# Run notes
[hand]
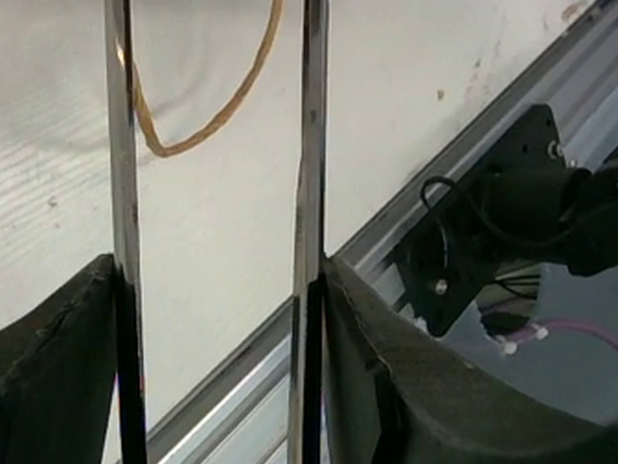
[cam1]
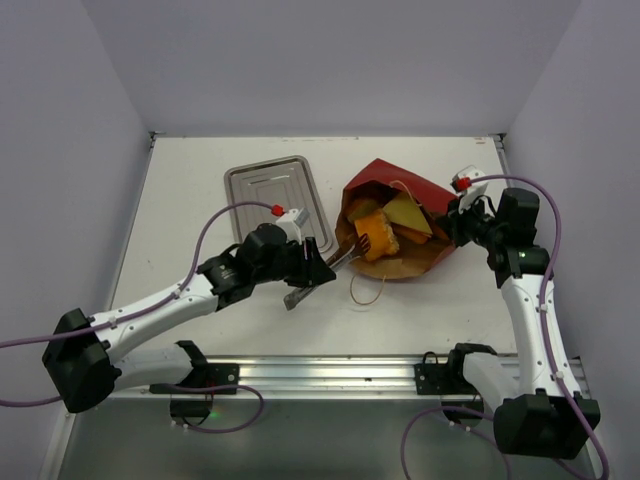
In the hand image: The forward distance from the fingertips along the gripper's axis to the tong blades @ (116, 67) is 14.7 cm.
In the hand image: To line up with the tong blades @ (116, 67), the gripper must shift left.
